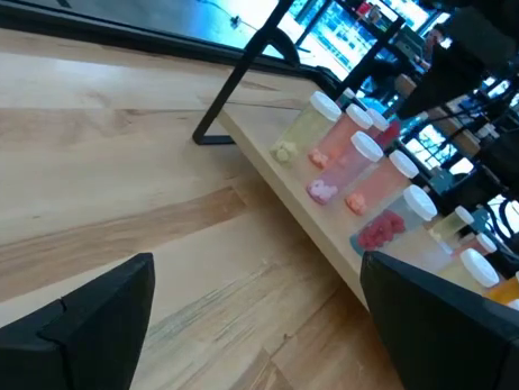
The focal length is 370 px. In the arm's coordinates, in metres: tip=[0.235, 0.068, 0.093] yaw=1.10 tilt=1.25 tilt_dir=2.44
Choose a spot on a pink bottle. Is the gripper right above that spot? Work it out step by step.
Pink bottle: pixel (362, 155)
Spot straight below the gripper: (119, 387)
Offset right in the image ≈ 0.114 m
Offset up in the image ≈ 0.156 m
Image right, in the arm's axes = (cos(yaw), sin(yaw)) = (cos(1.10), sin(1.10)) = (0.454, 0.891)
Image up, in the arm's axes = (-sin(yaw), cos(yaw)) = (-0.891, 0.454)
Move = offset right × image right + offset up × image up = 0.114 × (0.454, 0.891) + 0.156 × (-0.891, 0.454) = (-0.087, 0.172) m
Target = tip + move = (0.235, 0.068) + (-0.087, 0.172) = (0.148, 0.240) m
Length of the move = √((-0.087)² + 0.172²) = 0.193 m
Lined up (within 0.02 m)? 0.193 ≥ 0.02, so no
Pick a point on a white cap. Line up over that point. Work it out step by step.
White cap: pixel (417, 198)
Spot straight below the gripper: (119, 387)
Offset right in the image ≈ 0.150 m
Offset up in the image ≈ 0.125 m
Image right, in the arm's axes = (cos(yaw), sin(yaw)) = (cos(1.10), sin(1.10)) = (0.454, 0.891)
Image up, in the arm's axes = (-sin(yaw), cos(yaw)) = (-0.891, 0.454)
Move = offset right × image right + offset up × image up = 0.150 × (0.454, 0.891) + 0.125 × (-0.891, 0.454) = (-0.043, 0.190) m
Target = tip + move = (0.235, 0.068) + (-0.043, 0.190) = (0.192, 0.258) m
Length of the move = √((-0.043)² + 0.190²) = 0.195 m
Already lined up (within 0.02 m)? 0.195 ≥ 0.02, so no
